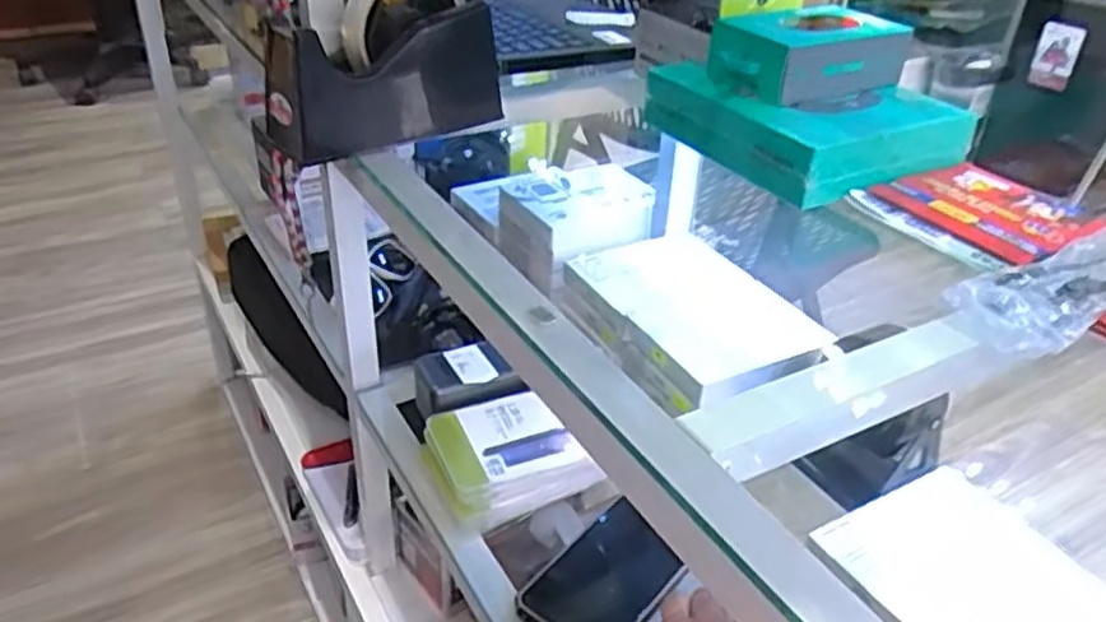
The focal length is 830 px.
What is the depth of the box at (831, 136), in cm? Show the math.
Opposite edges: (643, 113), (968, 153)
Actual span ≈ 23.3 cm
Span in the image = √((968 − 643)² + (153 − 113)²) = 327 px
Depth = focal length × actual span / span in the image = 830 × 23.3 / 327 = 59.1 cm
